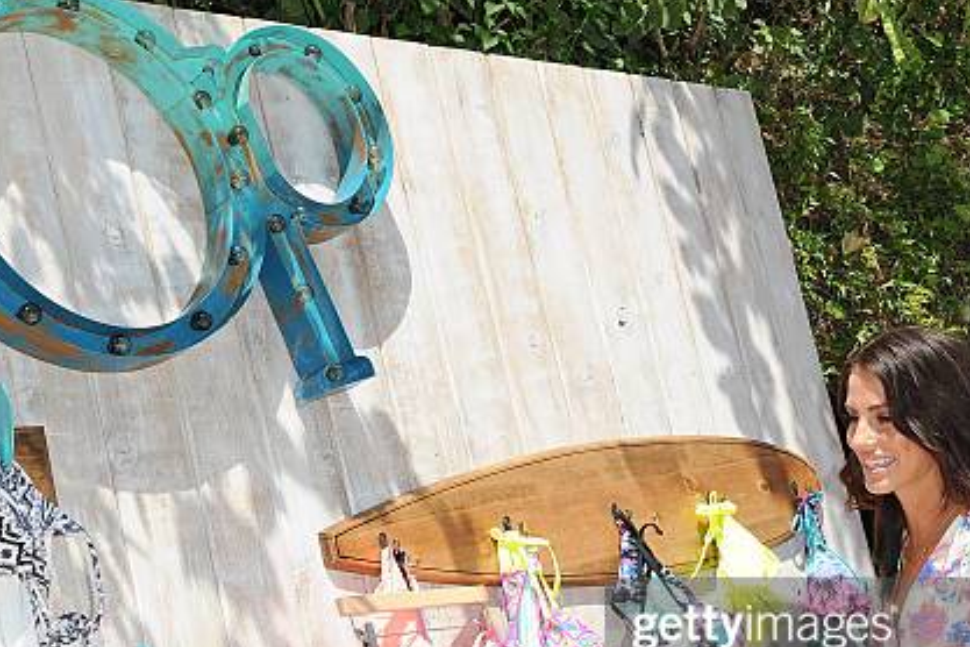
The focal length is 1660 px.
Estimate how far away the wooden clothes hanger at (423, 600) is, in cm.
247.5
